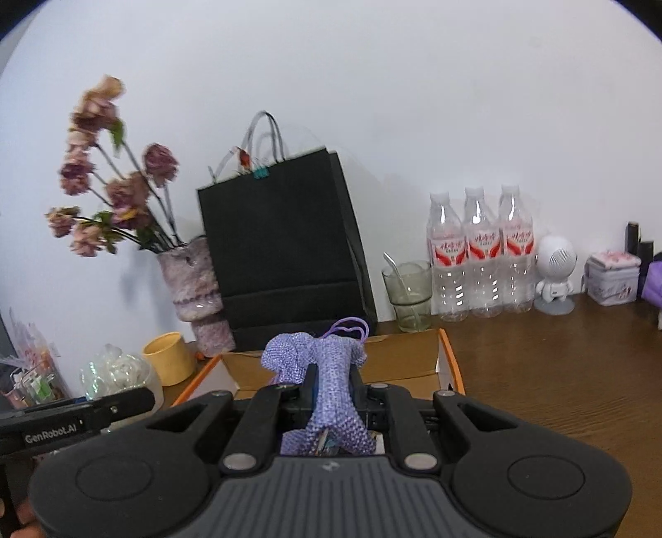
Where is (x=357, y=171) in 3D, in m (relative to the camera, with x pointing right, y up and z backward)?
(0.045, 0.225, -0.514)

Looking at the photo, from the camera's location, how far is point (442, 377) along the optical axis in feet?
1.169

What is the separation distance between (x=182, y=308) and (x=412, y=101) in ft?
1.895

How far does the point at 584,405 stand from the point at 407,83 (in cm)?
55.2

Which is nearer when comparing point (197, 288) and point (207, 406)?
point (207, 406)

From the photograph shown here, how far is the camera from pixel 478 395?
33.8cm

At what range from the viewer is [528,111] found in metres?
0.389

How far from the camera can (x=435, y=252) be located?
19.18 inches

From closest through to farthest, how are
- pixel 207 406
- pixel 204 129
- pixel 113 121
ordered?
pixel 207 406
pixel 113 121
pixel 204 129

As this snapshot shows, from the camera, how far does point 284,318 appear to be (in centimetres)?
52.6

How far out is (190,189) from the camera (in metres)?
0.597

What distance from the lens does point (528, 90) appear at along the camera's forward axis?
0.371 meters

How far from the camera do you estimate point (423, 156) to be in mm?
477

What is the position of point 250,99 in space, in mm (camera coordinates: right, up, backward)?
(-159, 386, -495)

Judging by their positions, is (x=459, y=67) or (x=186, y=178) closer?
(x=459, y=67)

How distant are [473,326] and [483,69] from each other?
0.466 meters

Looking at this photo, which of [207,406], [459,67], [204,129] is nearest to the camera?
[207,406]

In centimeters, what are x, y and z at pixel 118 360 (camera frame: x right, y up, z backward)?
(-16.1, -4.7, -18.8)

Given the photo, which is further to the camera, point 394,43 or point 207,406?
point 394,43

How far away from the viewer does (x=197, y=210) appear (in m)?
0.613

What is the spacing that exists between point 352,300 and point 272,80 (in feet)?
1.452

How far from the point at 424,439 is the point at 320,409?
3.8 cm

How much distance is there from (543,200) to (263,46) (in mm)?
608
